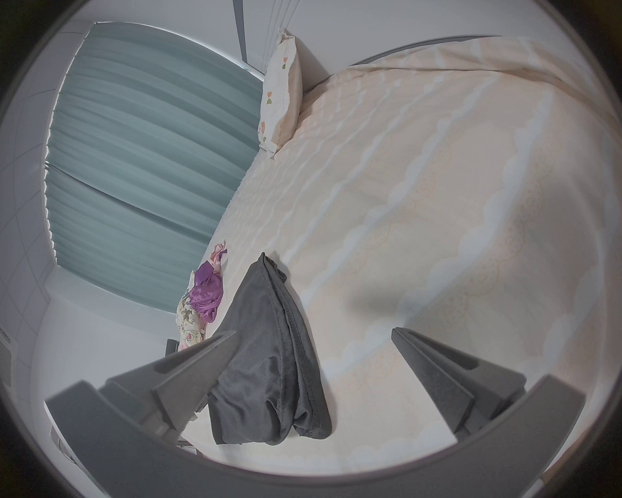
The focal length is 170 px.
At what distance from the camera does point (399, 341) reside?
0.08 m

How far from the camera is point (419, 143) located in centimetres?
13.2

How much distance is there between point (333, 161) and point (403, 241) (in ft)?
0.59

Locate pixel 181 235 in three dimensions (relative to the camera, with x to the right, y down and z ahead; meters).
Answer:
(-1.383, -0.150, 1.526)

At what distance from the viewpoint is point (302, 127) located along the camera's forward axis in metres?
0.44

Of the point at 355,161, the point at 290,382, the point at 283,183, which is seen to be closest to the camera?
the point at 290,382

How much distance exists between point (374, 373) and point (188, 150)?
68.24 inches

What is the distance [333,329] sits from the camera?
0.454 feet

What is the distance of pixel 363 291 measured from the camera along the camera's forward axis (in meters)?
0.13

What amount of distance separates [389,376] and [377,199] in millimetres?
148

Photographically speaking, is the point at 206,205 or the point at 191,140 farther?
the point at 206,205

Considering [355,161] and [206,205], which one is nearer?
[355,161]

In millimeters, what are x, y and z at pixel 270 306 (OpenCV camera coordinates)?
(-54, 75, 212)

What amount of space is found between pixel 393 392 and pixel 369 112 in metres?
0.34

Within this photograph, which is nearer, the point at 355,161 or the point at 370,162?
the point at 370,162

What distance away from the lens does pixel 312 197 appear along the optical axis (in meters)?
0.25

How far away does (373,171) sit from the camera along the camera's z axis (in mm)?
169

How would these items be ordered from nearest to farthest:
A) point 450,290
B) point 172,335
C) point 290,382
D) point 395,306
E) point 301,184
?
point 450,290 < point 395,306 < point 290,382 < point 301,184 < point 172,335

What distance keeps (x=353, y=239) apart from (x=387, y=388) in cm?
12.5

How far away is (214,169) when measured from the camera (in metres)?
1.28

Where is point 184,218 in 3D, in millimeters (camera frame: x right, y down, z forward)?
(-1268, -314, 1436)

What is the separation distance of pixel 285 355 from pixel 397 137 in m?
0.26

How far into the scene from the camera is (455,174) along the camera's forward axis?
9.8cm
